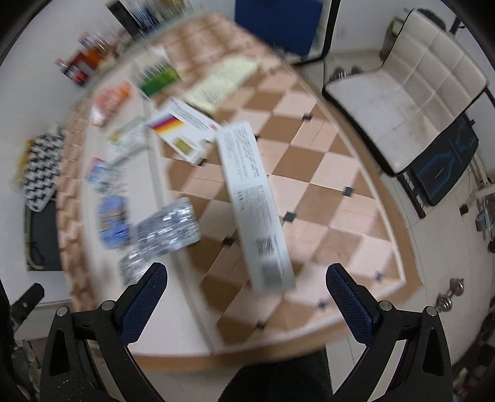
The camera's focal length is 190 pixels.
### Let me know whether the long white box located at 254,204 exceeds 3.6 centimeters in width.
yes

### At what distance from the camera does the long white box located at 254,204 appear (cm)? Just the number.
23.4

